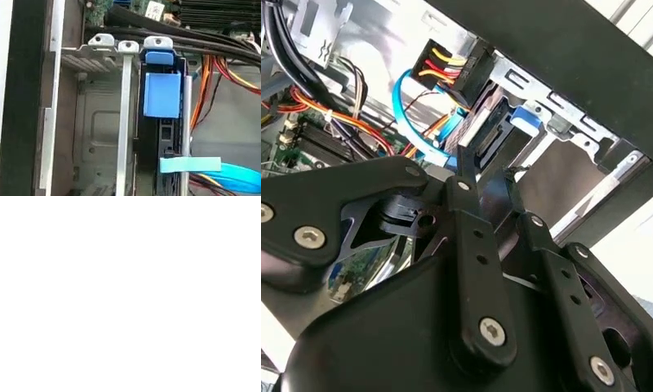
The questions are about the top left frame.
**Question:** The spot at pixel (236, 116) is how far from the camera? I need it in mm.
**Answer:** roughly 356 millimeters

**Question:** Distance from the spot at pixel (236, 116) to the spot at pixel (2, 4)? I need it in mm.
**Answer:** roughly 277 millimeters

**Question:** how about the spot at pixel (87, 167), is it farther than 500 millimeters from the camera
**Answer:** nope

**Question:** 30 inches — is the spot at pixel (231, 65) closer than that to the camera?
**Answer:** yep

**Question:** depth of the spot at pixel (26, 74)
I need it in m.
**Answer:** roughly 0.193 meters

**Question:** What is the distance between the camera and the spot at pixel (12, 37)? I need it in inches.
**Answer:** roughly 7.6 inches

